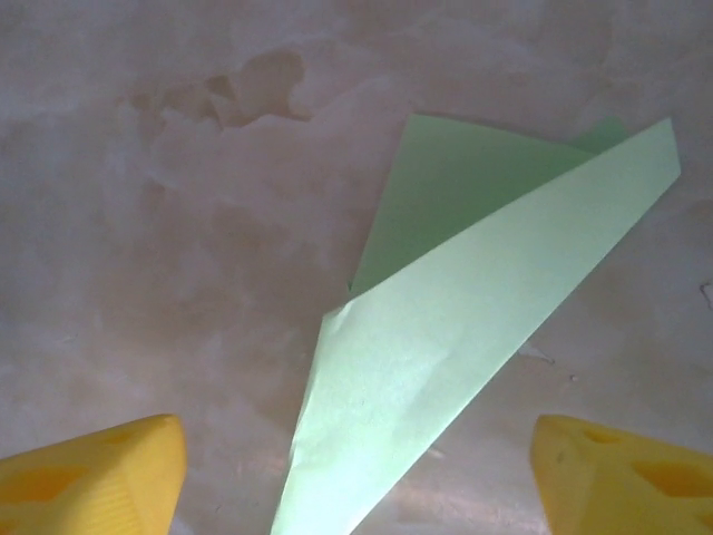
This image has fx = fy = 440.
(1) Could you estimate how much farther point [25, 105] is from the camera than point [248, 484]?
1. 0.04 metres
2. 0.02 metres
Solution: 1
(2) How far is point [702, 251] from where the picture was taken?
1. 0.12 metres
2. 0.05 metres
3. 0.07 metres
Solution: 1
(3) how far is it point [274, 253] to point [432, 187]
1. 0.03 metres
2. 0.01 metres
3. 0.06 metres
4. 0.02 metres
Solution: 3
